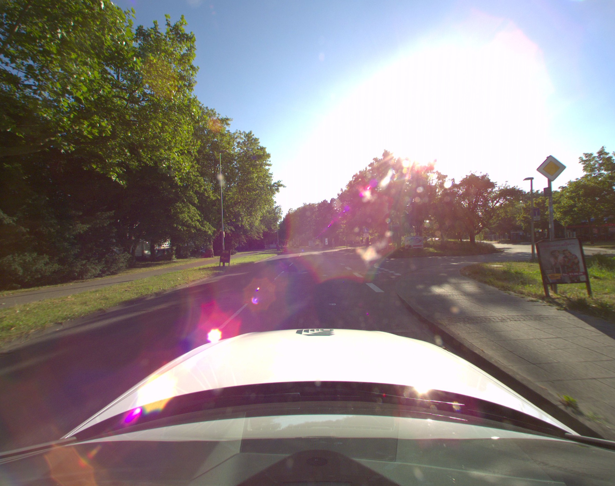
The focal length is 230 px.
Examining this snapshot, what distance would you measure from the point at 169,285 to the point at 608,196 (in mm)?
38318

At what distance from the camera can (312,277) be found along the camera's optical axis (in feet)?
33.8

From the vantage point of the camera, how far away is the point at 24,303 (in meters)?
7.19

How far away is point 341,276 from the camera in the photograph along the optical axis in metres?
10.5

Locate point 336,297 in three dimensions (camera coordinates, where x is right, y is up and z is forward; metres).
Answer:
(0.68, -1.53, 6.32)

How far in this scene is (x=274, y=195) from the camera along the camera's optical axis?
104 ft

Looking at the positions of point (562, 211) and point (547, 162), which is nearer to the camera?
point (547, 162)

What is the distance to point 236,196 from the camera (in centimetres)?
3222

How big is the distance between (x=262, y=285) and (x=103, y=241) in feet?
47.0

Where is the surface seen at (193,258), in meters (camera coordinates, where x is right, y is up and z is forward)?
(-17.77, -2.47, 34.40)

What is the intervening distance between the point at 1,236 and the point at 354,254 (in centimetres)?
2466

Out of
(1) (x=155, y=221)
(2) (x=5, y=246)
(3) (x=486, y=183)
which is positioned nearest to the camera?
(2) (x=5, y=246)

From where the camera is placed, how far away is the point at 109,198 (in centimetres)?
1478

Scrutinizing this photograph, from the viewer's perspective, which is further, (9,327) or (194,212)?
(194,212)

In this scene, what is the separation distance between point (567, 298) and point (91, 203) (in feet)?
68.1

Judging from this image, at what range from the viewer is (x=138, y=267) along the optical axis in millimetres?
21029

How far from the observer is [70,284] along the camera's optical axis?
1140 centimetres

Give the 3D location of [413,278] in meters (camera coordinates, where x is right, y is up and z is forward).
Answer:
(3.96, -1.44, 8.98)

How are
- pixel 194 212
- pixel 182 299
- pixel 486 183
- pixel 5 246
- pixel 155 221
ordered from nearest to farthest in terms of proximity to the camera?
pixel 182 299, pixel 5 246, pixel 194 212, pixel 155 221, pixel 486 183

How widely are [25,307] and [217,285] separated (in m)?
5.22

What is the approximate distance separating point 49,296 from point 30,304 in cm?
136

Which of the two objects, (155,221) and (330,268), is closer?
(330,268)

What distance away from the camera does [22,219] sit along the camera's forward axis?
10178 millimetres
